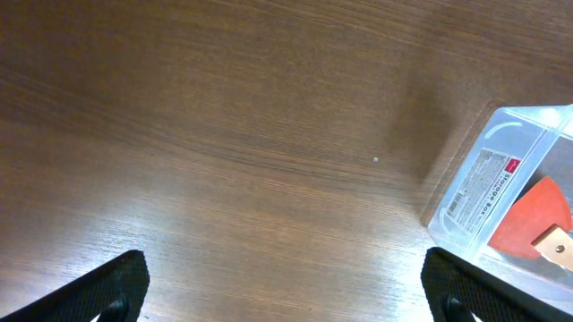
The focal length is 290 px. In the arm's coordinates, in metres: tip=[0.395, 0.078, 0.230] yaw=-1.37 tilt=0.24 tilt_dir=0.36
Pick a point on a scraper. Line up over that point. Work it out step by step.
Scraper: pixel (530, 215)
Spot straight below the gripper: (295, 146)
Error right in the image ≈ 0.266 m
Error up in the image ≈ -0.072 m
Image right, in the arm's axes = (cos(yaw), sin(yaw)) = (cos(-1.37), sin(-1.37)) = (0.199, -0.980)
Image up, in the arm's axes = (-sin(yaw), cos(yaw)) = (0.980, 0.199)
Move = error right * image right + error up * image up = 0.266 * (0.199, -0.980) + (-0.072) * (0.980, 0.199) = (-0.018, -0.275) m
Goal = tip + move = (0.395, 0.078) + (-0.018, -0.275) = (0.377, -0.197) m
Length of the move = sqrt((-0.018)^2 + (-0.275)^2) = 0.276 m
Lined up before the move (within 0.02 m)? 0.276 >= 0.02, so no
